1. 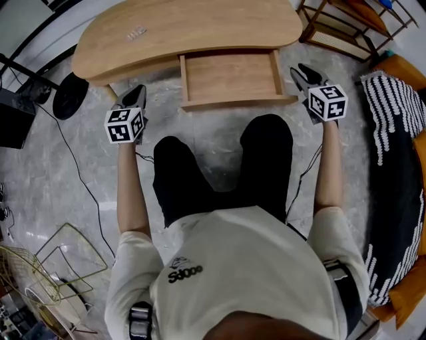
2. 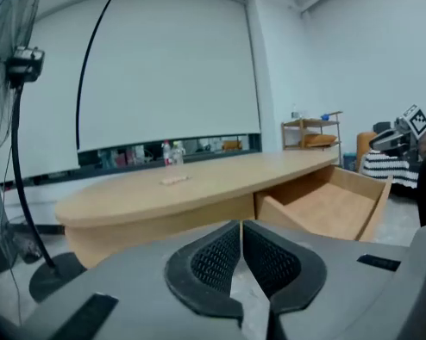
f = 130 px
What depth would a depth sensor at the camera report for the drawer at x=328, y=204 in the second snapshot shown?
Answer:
roughly 10.5 inches
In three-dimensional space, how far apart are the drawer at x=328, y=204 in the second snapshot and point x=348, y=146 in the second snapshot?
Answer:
roughly 63.8 inches
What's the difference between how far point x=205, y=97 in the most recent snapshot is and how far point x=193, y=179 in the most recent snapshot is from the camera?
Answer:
roughly 29.2 inches
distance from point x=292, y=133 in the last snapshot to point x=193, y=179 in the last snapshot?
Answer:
roughly 49.6 inches
